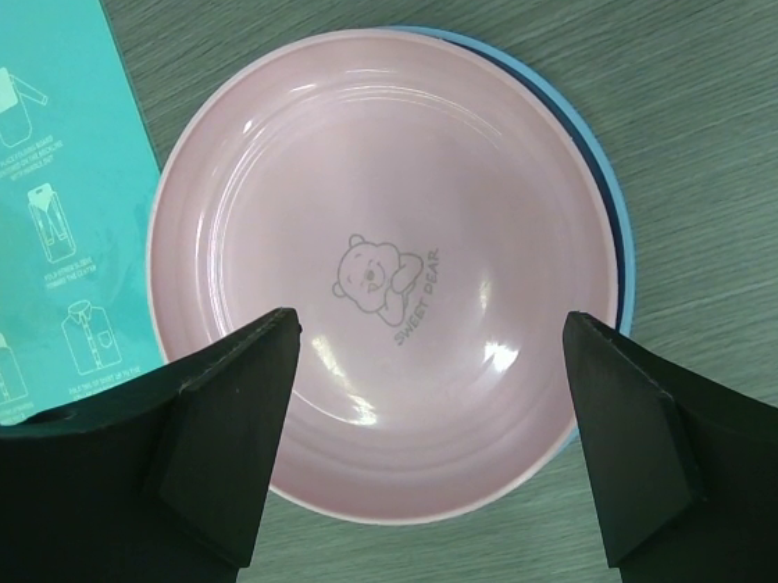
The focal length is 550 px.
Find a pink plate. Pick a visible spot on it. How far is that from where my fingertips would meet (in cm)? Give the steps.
Where the fingertips would meet: pixel (428, 321), depth ≈ 14.9 cm
Pink plate: pixel (373, 183), depth ≈ 22.9 cm
Ahead = object depth − fingertip depth = 22.9 − 14.9 = 8.0 cm
Right of the fingertips ≈ -2.5 cm
Down from the fingertips ≈ -4.8 cm
Distance = √(ahead² + right² + down²) = √(8.0² + (-2.5)² + (-4.8)²) = 9.7 cm
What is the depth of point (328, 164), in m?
0.232
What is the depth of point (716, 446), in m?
0.068
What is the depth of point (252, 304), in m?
0.246
